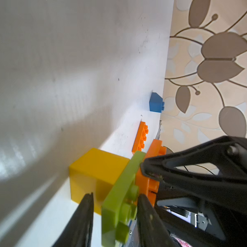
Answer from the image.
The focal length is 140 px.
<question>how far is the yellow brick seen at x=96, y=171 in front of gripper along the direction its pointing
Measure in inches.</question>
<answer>It's 0.4 in.</answer>
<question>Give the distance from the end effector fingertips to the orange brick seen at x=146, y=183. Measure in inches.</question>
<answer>Around 0.9 in, I'd say.</answer>
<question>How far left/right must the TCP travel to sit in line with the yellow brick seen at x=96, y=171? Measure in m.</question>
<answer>0.014 m left or so.</answer>
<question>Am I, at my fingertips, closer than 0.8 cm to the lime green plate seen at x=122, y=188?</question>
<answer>No</answer>
